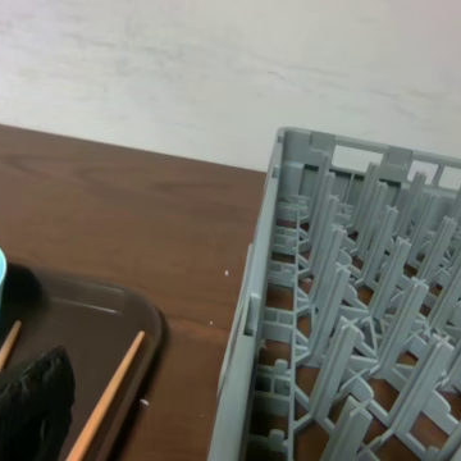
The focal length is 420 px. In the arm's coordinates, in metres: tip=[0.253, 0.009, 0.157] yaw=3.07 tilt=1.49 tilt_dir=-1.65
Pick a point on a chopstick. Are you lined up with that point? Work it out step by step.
Chopstick: pixel (92, 424)
Spot straight below the gripper: below the image
Offset right in the image ≈ -0.081 m
Offset up in the image ≈ 0.088 m
Image right, in the arm's axes = (cos(yaw), sin(yaw)) = (cos(3.07), sin(3.07)) = (-0.997, 0.072)
Image up, in the arm's axes = (-sin(yaw), cos(yaw)) = (-0.072, -0.997)
Move = offset right · image right + offset up · image up = -0.081 · (-0.997, 0.072) + 0.088 · (-0.072, -0.997) = (0.074, -0.094) m
Target = tip + move = (0.253, 0.009) + (0.074, -0.094) = (0.327, -0.085) m
Distance to move = √(0.074² + (-0.094)²) = 0.120 m
Lined up (within 0.02 m)? 0.120 ≥ 0.02, so no
